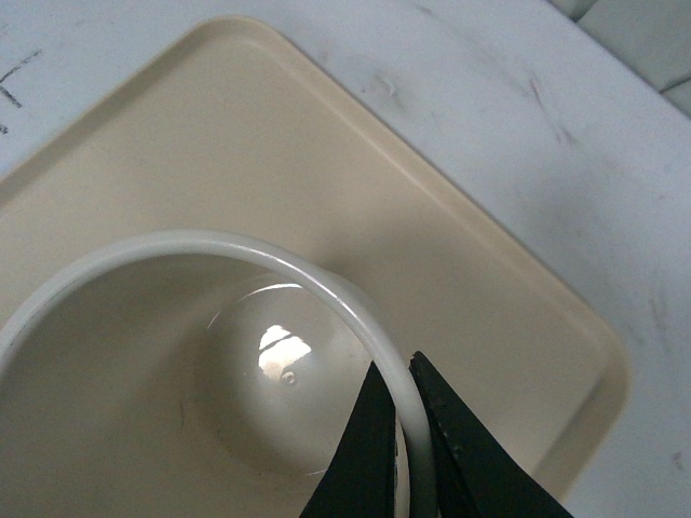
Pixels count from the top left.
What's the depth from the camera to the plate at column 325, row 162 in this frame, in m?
Around 0.241 metres
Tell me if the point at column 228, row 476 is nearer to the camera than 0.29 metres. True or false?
True
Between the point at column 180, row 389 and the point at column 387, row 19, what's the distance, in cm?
Around 24.9 centimetres
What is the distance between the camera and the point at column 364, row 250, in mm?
Around 231 millimetres
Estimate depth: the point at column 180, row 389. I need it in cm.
Around 14.7 centimetres
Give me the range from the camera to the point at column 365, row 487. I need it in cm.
Around 6.2 centimetres
